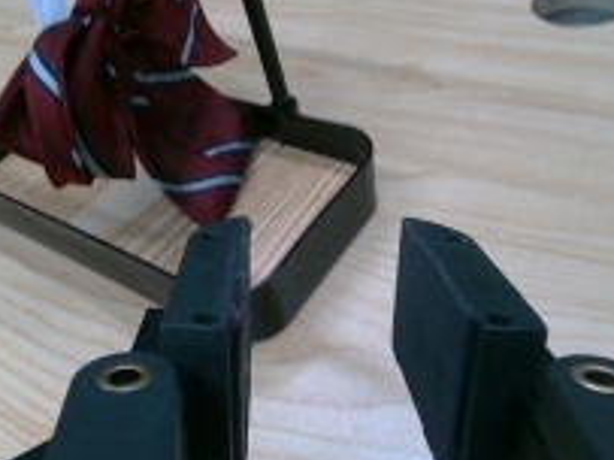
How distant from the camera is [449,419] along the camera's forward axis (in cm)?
8.1

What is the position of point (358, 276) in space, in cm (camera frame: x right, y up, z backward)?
(2.0, -1.9, -25.9)

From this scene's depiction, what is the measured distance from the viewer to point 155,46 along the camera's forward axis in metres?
0.270

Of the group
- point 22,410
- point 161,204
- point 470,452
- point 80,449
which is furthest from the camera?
point 161,204

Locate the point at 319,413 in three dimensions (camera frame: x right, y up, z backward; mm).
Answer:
(4, -62, -222)

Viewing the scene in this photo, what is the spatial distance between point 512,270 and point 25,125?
183 millimetres

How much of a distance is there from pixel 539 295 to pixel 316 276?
8.1 cm

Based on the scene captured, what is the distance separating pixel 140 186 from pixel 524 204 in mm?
170

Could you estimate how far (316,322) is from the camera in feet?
0.812

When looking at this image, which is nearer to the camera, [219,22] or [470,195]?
[470,195]

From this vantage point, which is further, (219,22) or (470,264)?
(219,22)

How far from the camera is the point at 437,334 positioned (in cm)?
8.7

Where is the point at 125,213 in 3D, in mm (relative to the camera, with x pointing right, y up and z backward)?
(-83, 8, -297)

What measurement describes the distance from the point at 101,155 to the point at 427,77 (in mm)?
177

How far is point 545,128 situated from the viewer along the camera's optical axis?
11.80 inches

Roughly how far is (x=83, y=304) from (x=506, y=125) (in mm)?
204

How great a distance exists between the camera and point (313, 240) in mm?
242

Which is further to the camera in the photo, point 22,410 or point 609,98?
point 609,98

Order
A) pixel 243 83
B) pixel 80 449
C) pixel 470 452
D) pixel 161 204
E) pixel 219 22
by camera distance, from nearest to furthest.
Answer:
pixel 80 449, pixel 470 452, pixel 161 204, pixel 243 83, pixel 219 22

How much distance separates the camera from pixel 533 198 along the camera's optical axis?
272mm

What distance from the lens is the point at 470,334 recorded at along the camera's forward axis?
3.00 inches

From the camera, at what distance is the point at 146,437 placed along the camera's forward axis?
6.0cm

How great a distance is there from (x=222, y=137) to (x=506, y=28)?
0.172 metres
